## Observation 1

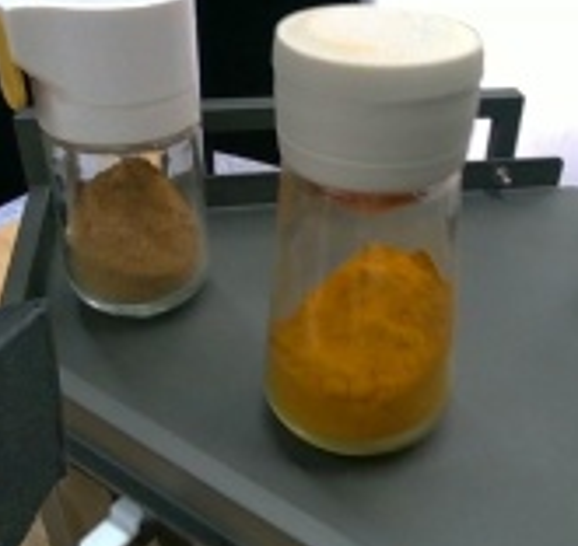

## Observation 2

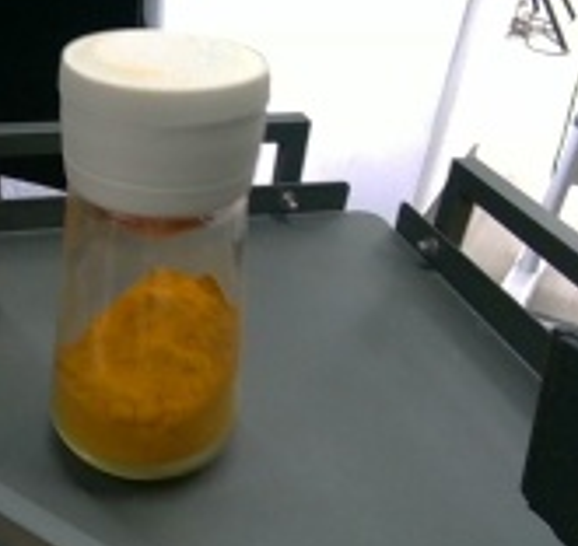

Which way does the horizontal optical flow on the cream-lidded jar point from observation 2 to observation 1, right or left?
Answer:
right
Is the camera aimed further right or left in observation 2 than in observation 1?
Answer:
right
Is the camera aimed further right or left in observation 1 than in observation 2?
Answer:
left
